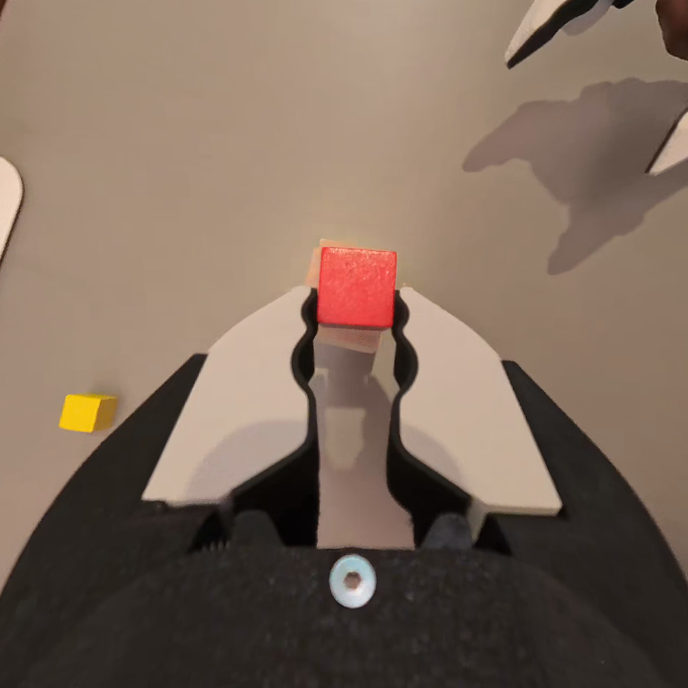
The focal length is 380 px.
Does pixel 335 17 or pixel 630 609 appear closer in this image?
pixel 630 609

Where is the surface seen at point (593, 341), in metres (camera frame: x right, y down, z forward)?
(0.183, -0.003, 0.270)

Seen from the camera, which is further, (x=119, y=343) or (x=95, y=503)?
(x=119, y=343)

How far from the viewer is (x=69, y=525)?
62 mm

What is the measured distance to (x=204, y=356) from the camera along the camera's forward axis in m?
0.095

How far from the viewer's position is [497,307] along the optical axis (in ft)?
0.889

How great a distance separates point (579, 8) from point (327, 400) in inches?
10.26

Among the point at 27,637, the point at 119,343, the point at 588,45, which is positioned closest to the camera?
the point at 27,637

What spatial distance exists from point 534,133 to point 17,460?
0.431 m

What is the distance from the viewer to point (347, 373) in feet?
0.874

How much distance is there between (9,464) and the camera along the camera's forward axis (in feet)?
0.847

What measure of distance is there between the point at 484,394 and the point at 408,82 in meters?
0.294

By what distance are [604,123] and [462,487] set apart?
34.9cm

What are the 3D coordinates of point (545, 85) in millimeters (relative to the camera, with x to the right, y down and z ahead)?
(162, -207, 283)

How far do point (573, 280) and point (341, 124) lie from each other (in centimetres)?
21.0

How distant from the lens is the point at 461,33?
285 millimetres

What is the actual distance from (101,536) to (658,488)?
0.335m

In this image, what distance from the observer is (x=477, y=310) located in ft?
0.888

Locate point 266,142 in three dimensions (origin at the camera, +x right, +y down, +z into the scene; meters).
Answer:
(-0.057, -0.152, 0.277)

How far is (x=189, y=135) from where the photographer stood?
0.905 feet

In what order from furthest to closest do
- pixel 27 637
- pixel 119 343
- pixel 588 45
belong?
pixel 588 45, pixel 119 343, pixel 27 637

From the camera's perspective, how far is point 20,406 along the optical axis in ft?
0.856

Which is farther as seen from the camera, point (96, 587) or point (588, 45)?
point (588, 45)
